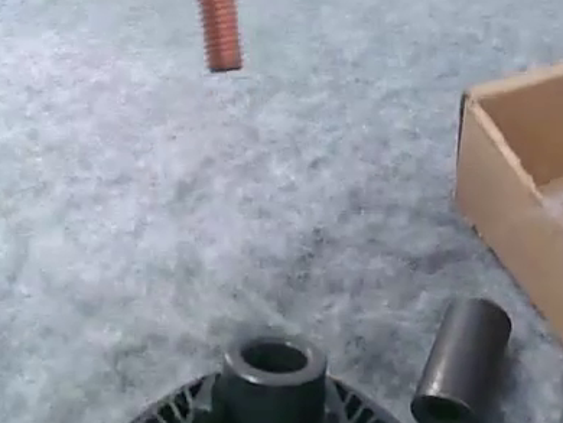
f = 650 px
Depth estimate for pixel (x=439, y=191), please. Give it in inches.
Approximately 9.5 inches.
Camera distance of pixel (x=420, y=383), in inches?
Approximately 6.3 inches.
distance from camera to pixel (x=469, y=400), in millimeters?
Approximately 151 millimeters.
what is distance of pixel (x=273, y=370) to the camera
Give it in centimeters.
Approximately 11.8 centimeters.
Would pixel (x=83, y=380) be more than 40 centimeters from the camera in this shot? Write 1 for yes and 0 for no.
0
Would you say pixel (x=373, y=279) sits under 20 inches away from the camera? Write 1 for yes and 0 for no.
1
